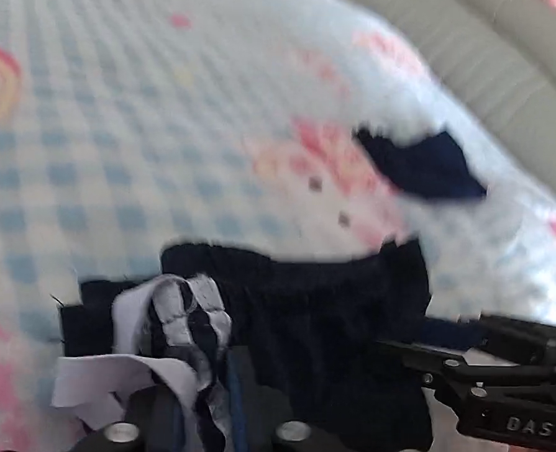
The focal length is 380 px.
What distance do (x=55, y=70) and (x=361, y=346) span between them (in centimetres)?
27.3

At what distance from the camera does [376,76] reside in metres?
0.667

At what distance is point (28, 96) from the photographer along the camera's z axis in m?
0.197

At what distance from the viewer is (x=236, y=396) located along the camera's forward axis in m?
0.090

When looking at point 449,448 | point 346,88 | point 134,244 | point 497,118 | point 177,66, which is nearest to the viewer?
point 134,244

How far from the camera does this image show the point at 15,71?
0.677 feet

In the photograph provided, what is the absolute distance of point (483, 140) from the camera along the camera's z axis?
28.48 inches

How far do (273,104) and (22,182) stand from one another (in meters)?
0.275

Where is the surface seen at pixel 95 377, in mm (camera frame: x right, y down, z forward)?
(-52, 44, 95)

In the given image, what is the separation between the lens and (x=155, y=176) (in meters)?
0.211

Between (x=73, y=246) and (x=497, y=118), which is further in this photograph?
(x=497, y=118)

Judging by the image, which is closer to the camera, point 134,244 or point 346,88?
point 134,244

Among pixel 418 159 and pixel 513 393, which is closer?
pixel 513 393

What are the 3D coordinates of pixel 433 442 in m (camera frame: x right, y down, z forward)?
(0.108, 0.134, 0.204)

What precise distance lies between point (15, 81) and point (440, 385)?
305mm

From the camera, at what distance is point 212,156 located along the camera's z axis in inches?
10.04

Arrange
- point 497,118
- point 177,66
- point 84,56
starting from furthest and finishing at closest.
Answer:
point 497,118 > point 177,66 > point 84,56

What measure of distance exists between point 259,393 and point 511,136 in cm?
94.1

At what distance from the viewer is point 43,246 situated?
0.466ft

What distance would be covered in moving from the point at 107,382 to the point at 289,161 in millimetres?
250

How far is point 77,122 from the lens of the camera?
0.206 meters

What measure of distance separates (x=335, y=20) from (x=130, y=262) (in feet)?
2.593

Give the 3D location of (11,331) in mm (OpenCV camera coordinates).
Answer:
(-96, 38, 111)
